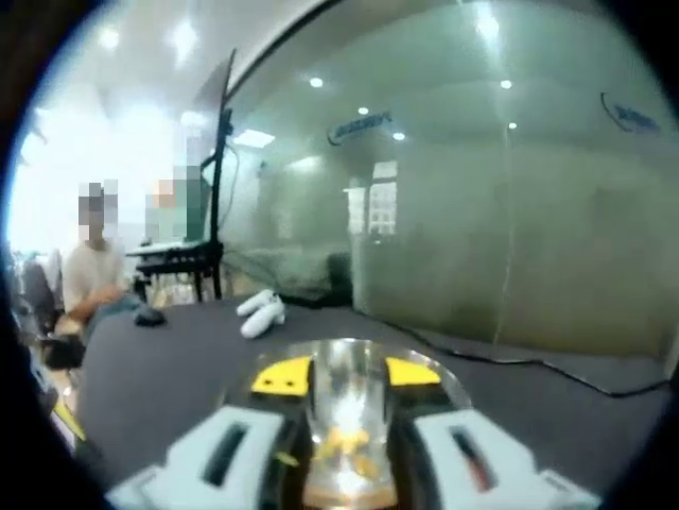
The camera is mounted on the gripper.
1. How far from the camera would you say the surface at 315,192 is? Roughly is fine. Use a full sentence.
The surface at 315,192 sits 734 mm from the camera.
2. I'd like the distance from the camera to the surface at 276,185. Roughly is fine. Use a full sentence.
Seen from the camera, the surface at 276,185 lies at a depth of 903 mm.
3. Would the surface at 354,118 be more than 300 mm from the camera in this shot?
Yes.
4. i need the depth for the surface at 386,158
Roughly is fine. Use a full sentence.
From the viewpoint of this photo, the surface at 386,158 is 533 mm away.
